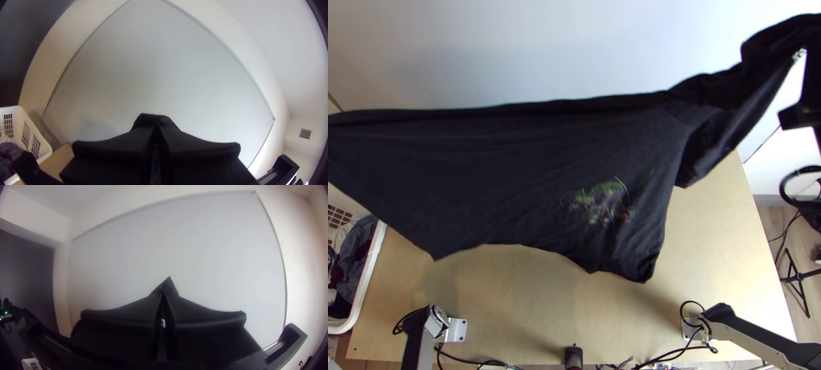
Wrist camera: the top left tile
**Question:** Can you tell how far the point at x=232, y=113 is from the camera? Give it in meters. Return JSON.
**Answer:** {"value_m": 0.74}

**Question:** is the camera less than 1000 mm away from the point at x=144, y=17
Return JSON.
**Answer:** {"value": true}

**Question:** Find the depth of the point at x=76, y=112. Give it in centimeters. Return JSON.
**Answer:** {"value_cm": 67}

